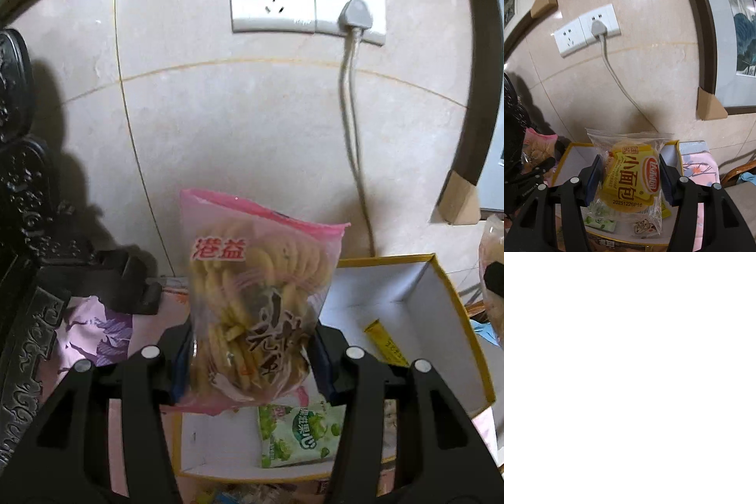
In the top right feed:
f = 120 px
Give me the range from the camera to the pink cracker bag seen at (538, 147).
16.2 centimeters

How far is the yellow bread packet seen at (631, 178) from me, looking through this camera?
8.6 centimeters

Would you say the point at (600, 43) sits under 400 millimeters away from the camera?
yes

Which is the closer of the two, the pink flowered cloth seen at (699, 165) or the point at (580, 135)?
the pink flowered cloth seen at (699, 165)

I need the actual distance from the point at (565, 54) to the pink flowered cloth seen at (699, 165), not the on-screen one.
50.9 centimeters

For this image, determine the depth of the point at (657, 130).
38.8 centimeters

